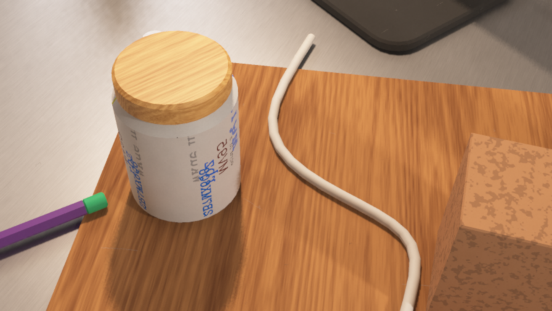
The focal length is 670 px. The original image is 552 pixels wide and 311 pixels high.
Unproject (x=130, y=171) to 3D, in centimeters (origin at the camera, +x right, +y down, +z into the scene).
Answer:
(-8.6, 1.0, 39.7)

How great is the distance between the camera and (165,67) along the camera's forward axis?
0.36m

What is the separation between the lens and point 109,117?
482 mm

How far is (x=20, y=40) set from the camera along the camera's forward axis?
0.54m

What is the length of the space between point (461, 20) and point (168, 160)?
1.015 feet

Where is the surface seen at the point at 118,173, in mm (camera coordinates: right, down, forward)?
(-105, 12, 444)

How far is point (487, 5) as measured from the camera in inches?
22.46

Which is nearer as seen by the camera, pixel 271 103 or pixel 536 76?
pixel 271 103

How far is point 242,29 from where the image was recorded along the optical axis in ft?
1.82

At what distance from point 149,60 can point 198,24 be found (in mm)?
199

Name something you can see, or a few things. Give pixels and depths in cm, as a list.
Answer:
- jar (178, 124): 35.2 cm

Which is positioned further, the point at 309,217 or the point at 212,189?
the point at 309,217

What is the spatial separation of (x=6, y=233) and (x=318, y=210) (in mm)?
191

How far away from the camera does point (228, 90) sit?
0.36m

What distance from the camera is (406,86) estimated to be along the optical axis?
50.7 centimetres

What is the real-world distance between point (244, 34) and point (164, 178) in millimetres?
206

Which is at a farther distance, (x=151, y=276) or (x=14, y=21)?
(x=14, y=21)

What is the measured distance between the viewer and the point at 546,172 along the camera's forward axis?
33.1cm
